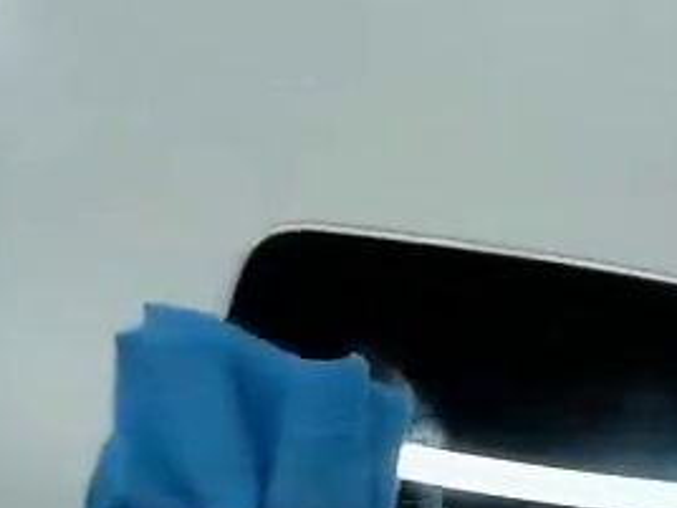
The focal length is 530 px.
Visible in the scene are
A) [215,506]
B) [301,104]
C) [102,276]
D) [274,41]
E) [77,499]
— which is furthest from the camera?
[274,41]

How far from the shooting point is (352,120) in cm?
19.6

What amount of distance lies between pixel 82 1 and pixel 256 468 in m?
0.314

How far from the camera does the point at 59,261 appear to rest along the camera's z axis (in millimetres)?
181

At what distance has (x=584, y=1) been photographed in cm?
22.2

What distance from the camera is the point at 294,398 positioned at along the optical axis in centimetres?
11.5

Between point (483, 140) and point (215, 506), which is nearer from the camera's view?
point (215, 506)

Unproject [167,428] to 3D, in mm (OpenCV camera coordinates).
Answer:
(-39, 41, 115)

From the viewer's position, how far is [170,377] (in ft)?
0.396

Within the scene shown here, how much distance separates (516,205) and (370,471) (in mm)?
100

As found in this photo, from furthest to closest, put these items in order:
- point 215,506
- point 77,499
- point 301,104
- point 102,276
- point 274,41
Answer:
1. point 274,41
2. point 301,104
3. point 102,276
4. point 77,499
5. point 215,506

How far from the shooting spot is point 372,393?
4.63 inches

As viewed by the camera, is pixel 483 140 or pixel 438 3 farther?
pixel 438 3

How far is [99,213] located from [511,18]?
198 millimetres

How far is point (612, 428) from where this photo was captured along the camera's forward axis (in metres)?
0.125

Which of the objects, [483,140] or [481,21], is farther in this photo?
[481,21]

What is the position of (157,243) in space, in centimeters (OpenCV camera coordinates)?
(-6.3, -0.4, 17.9)

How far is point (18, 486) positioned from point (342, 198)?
0.474ft

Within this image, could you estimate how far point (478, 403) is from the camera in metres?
0.134

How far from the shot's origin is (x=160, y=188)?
19.2cm

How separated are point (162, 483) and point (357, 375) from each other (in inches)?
2.00

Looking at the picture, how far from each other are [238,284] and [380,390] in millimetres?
61

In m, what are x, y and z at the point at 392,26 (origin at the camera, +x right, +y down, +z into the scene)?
(0.028, -0.101, 0.223)
